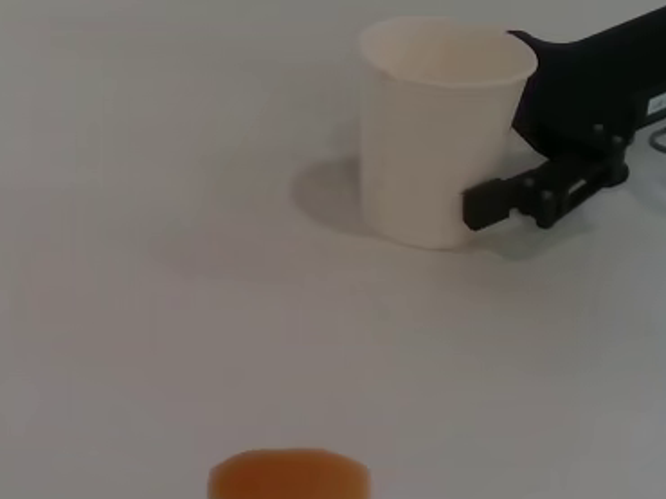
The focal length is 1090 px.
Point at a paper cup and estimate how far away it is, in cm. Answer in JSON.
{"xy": [432, 128], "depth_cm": 42.0}
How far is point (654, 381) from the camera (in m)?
0.40
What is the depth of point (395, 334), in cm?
41.1
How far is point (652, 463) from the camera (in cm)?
36.3
